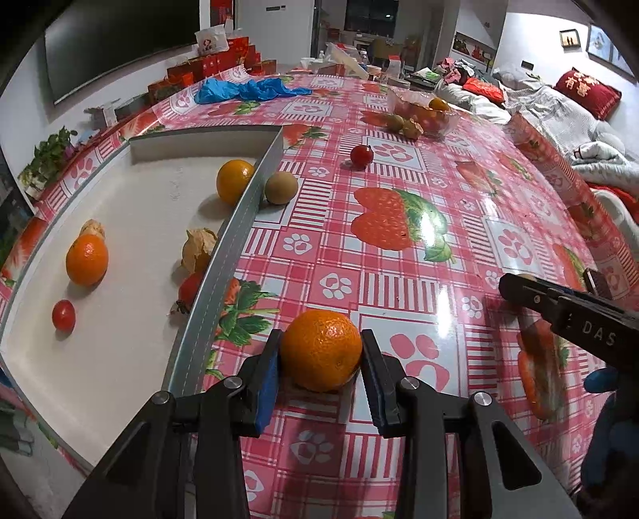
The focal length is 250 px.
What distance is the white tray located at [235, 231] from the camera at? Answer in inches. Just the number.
5.4
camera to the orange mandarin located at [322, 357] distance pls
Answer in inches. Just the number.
3.7
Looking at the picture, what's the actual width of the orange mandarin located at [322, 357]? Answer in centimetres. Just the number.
3.5
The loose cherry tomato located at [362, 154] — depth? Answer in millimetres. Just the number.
220
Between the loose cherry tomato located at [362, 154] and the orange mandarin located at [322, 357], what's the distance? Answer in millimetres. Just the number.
200
